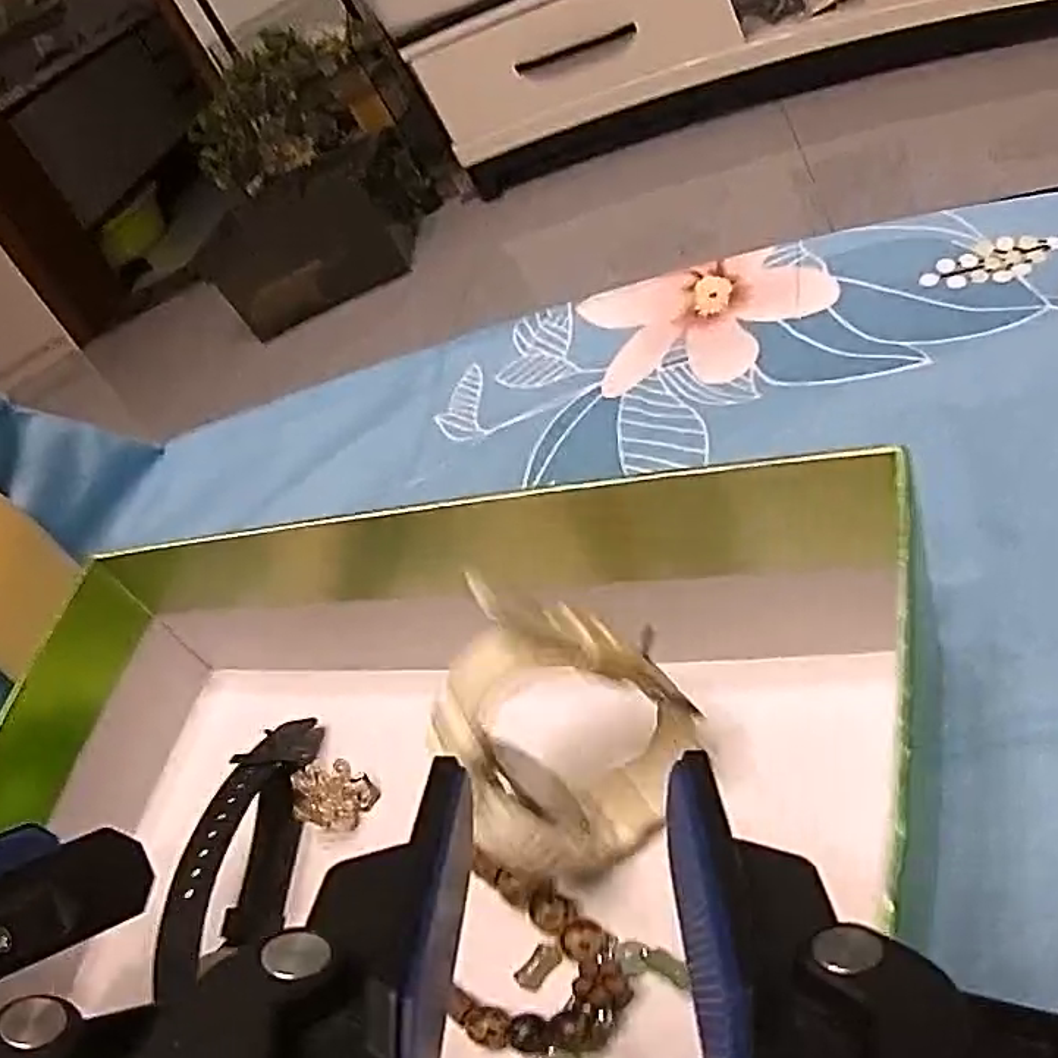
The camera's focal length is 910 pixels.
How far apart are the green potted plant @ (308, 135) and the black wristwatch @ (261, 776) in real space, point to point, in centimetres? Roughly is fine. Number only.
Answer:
180
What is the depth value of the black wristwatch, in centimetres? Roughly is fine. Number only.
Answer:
26
